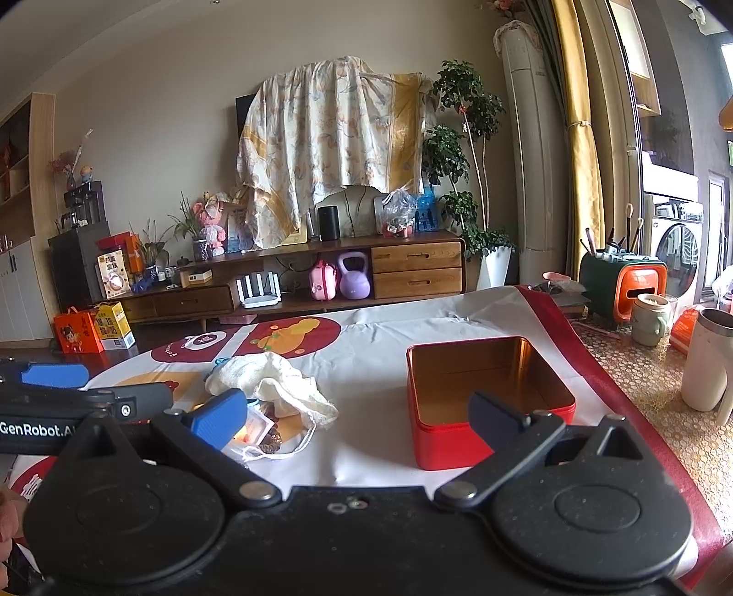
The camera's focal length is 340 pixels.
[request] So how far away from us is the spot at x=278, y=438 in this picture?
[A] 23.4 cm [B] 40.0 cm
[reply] [B] 40.0 cm
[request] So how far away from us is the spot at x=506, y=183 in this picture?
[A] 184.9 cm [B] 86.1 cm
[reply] [A] 184.9 cm
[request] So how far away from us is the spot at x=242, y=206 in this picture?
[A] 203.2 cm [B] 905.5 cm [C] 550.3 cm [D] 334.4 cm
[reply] [A] 203.2 cm
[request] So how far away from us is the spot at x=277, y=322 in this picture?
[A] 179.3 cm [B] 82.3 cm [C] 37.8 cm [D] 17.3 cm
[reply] [B] 82.3 cm
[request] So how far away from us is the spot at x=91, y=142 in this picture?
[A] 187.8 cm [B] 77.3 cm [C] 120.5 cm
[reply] [A] 187.8 cm
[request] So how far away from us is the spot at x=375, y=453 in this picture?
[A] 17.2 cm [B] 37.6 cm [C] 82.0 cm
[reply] [B] 37.6 cm
